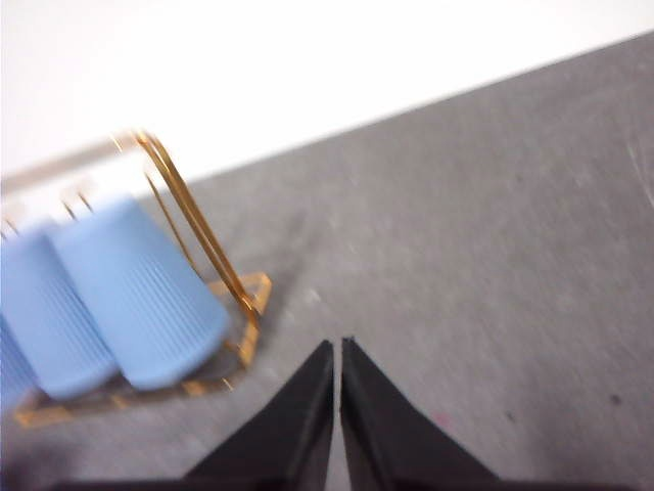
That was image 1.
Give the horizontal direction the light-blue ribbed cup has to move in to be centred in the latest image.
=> Right
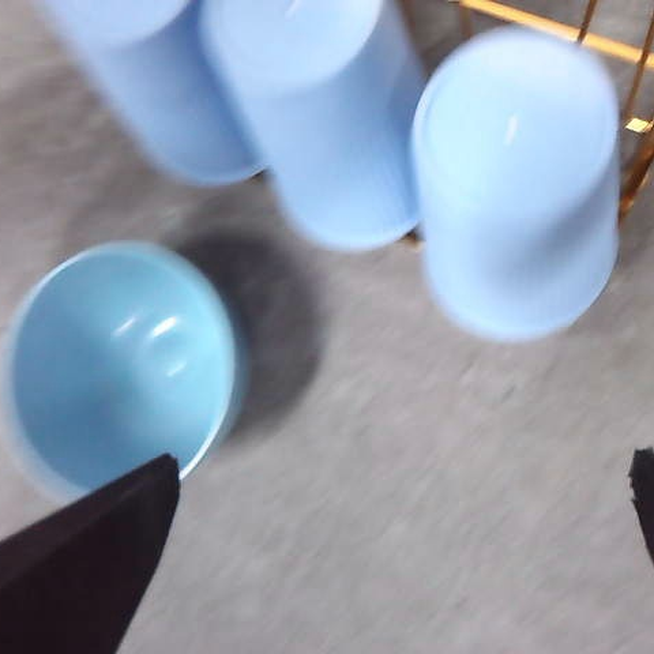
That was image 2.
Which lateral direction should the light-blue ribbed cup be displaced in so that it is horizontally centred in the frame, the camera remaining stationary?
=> Left
